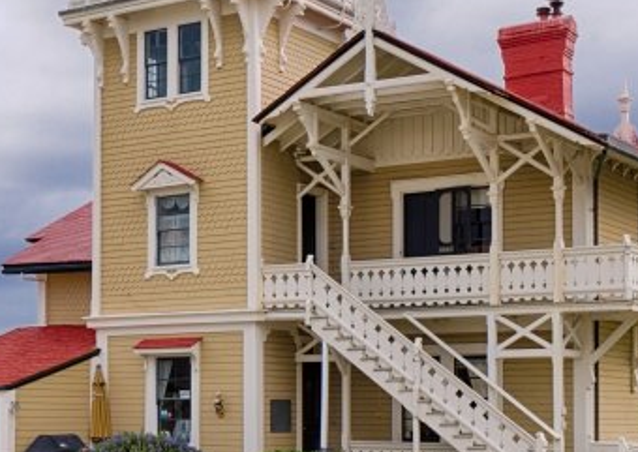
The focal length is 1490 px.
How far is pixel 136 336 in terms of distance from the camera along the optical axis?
29.3m

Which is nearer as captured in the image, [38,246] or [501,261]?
[501,261]

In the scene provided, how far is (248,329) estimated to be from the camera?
27.6 metres

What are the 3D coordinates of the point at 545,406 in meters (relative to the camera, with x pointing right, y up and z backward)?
(3.95, -3.15, -26.22)

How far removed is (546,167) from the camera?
84.8 ft

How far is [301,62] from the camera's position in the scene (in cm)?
2918

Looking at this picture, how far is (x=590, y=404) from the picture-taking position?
25.9 metres

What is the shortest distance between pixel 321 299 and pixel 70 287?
8.55m

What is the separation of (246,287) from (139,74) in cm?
510

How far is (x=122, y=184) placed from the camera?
29765 mm

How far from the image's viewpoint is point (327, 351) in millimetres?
26571

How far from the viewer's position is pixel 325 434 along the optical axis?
26.4 metres

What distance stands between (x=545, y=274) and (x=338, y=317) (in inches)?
146

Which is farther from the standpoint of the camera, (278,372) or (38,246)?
(38,246)

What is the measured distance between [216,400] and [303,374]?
5.90 feet

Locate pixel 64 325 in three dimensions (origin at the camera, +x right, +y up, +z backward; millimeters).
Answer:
(-5579, -2179, -32922)

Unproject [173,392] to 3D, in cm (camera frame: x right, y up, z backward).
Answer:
(-279, -320, -2878)

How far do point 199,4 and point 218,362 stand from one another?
683cm

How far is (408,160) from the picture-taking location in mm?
28135

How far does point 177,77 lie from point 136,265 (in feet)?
12.4
